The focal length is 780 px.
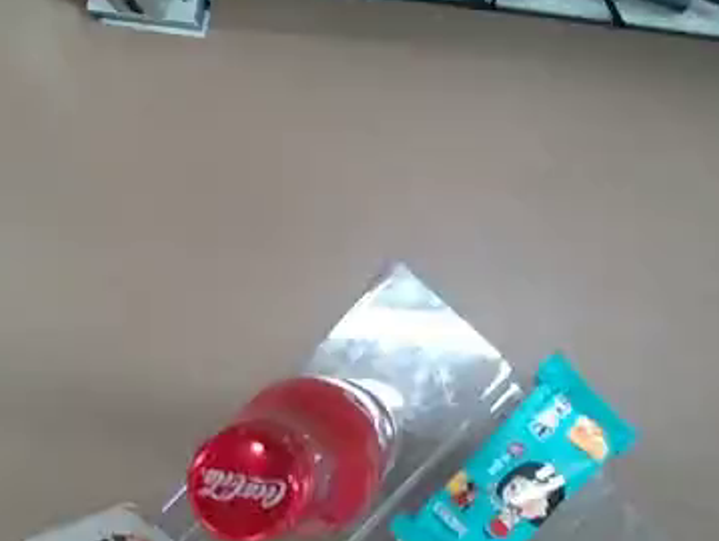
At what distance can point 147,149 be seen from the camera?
54.3 cm

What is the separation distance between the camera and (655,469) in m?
0.484

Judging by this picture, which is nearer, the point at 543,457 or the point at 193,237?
the point at 543,457

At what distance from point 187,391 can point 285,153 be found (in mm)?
175

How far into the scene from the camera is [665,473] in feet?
1.585

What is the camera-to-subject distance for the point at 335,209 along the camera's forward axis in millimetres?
526

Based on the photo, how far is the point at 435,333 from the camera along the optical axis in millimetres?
358

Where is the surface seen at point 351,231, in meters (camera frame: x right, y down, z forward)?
(-0.006, -0.025, 0.522)

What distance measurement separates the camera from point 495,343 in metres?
0.504

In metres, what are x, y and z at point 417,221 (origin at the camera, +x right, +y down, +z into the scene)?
(0.038, -0.032, 0.520)

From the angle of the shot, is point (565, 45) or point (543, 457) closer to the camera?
point (543, 457)

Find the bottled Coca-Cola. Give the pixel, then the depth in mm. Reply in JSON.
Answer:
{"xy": [285, 465], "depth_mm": 175}

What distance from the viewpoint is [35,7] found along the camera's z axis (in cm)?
56.5

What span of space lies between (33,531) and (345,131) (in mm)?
346

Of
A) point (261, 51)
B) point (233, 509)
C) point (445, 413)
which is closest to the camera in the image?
point (233, 509)

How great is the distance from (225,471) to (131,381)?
37.0cm

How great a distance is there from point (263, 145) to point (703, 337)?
1.036ft

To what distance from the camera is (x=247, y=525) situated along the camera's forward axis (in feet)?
0.569
